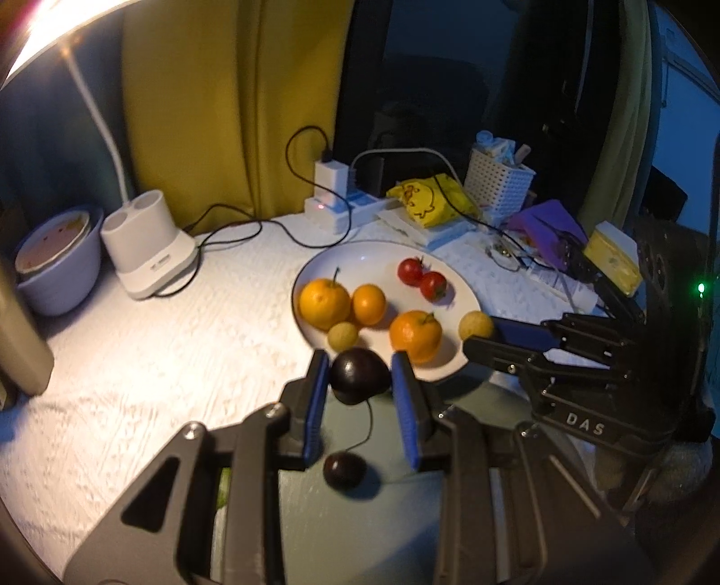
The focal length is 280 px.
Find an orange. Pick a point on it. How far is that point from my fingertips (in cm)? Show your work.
Where the fingertips would meet: pixel (357, 363), depth ~ 13.1 cm
Orange: pixel (416, 332), depth ~ 20.8 cm
Forward = object depth - fingertip depth = 20.8 - 13.1 = 7.7 cm
Right of the fingertips ~ 4.5 cm
Down from the fingertips ~ -0.3 cm
Straight-line distance = sqrt(forward**2 + right**2 + down**2) = sqrt(7.7**2 + 4.5**2 + (-0.3)**2) = 8.9 cm
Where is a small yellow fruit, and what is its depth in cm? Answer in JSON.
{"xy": [476, 323], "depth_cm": 16.8}
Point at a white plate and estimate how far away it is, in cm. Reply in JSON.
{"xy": [363, 263], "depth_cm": 30.2}
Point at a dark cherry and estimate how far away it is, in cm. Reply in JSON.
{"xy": [343, 468], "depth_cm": 14.1}
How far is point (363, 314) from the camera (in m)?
0.233
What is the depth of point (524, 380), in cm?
12.2
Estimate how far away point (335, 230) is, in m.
0.359
